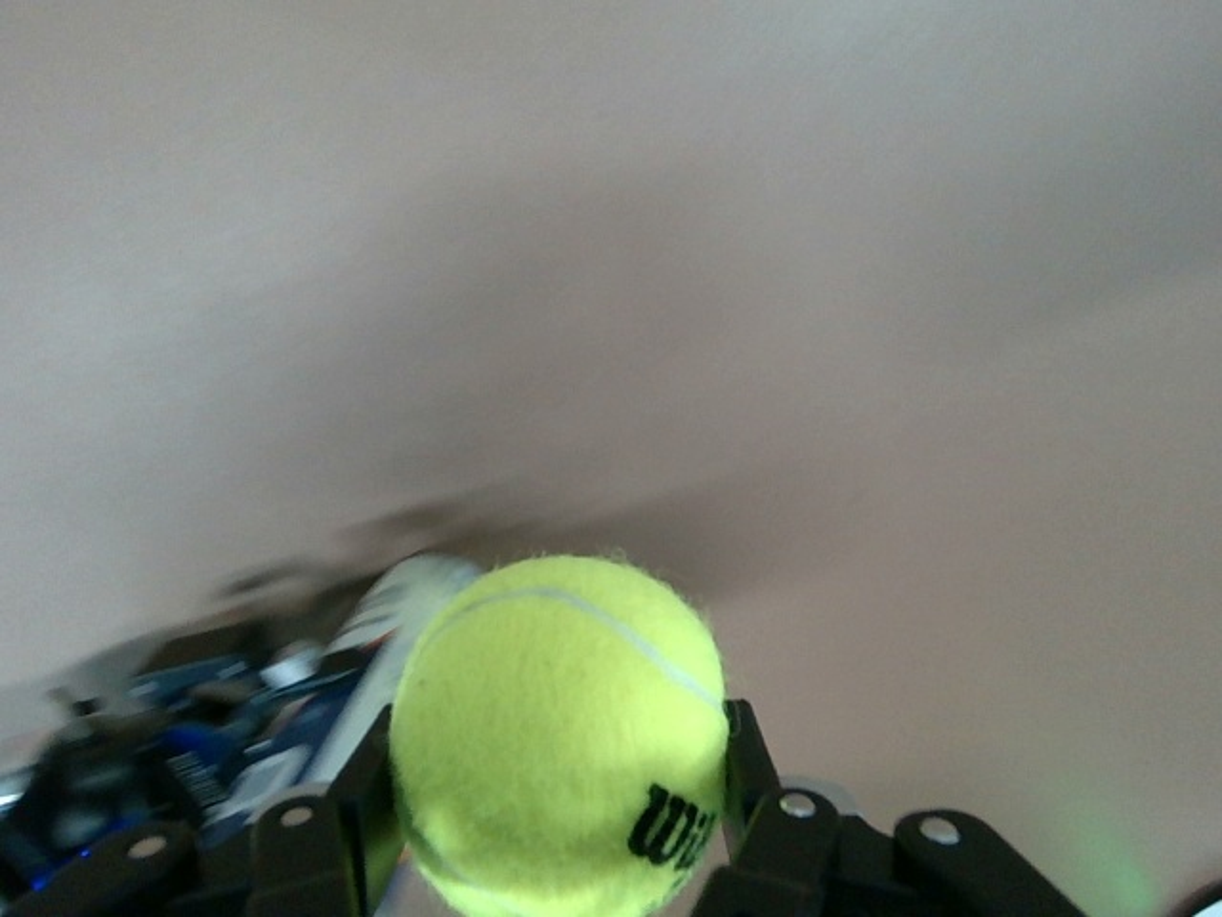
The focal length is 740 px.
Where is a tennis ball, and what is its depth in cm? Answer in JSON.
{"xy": [558, 717], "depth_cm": 12.4}
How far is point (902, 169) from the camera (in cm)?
33.0
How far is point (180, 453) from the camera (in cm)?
41.7
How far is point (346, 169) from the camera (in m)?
0.345
